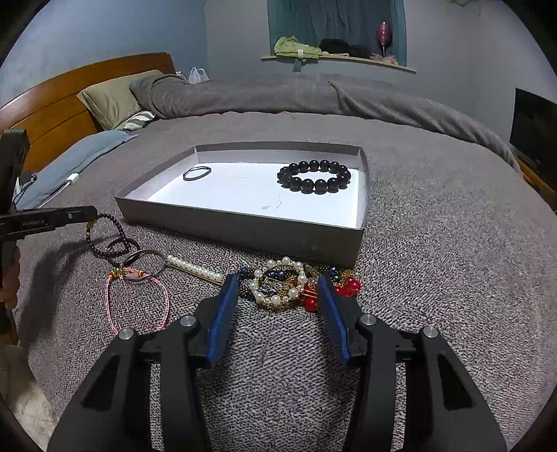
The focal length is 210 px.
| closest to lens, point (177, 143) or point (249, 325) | point (249, 325) |
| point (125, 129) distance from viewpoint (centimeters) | 82.3 |
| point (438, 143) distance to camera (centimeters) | 42.0 |
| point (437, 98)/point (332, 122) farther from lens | point (437, 98) |
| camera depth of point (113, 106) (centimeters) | 77.5 |
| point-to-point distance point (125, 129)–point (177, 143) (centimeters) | 67.6 |
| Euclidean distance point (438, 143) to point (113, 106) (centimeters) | 144.9 |
